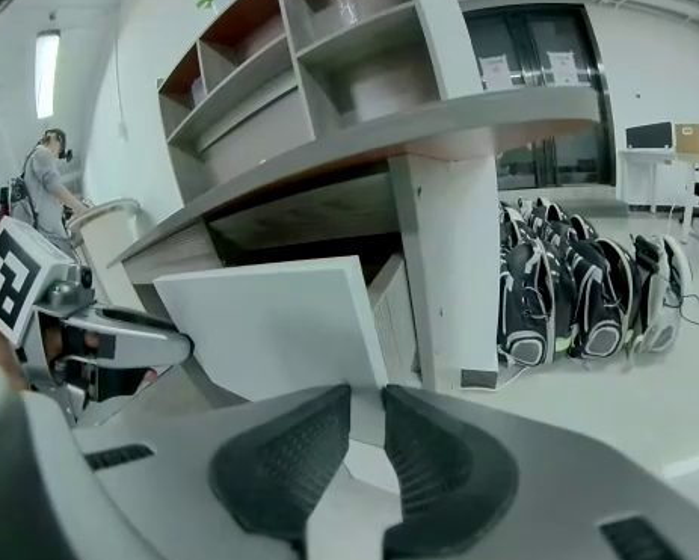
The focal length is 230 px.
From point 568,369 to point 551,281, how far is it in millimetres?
351

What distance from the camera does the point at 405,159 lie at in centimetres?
11.2

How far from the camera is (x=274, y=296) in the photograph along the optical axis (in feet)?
0.36

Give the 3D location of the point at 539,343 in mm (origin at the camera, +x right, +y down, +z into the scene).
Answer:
(598, 207, 569)

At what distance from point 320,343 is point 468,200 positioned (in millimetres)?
487

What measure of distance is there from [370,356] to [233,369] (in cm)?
11.5

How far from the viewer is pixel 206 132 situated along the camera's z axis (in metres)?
0.67

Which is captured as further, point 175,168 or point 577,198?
point 577,198

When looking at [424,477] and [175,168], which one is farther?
[175,168]

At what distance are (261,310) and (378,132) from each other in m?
0.10

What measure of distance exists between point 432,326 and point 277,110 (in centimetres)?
69.6

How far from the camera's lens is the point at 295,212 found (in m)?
0.17

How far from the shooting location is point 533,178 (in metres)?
2.21

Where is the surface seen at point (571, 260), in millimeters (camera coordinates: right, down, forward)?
(750, -65, 568)

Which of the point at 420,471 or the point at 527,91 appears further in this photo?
the point at 420,471

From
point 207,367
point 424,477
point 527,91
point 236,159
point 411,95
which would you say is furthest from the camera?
point 236,159

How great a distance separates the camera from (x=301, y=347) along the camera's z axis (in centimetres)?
11.5

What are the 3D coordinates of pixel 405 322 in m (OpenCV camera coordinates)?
(0.038, 0.029, 0.150)

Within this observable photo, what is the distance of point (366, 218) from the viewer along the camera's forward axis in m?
0.16

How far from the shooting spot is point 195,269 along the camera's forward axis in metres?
0.28

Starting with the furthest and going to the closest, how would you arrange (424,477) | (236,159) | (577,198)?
(577,198), (236,159), (424,477)

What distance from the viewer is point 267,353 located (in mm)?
129

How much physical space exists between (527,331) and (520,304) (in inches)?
3.61
